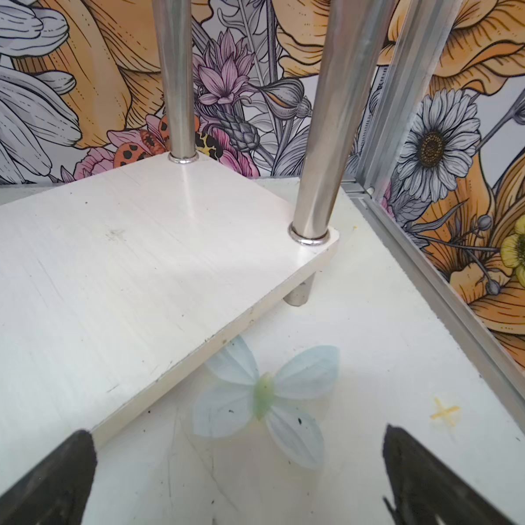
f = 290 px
(1) Where does the metal leg at x=168, y=33 sit laterally compared with the fingertips in centimeters? Format: JSON Positive means right.
Solution: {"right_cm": -5.1}
(2) How much more forward travel do the fingers need to be level with the metal leg at x=168, y=33 in centimeters? Format: JSON
Solution: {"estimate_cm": 22.6}
(3) Check the wrist cam and decide if the hand goes up or down to aim at the metal leg at x=168, y=33. Format: JSON
Solution: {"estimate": "up"}
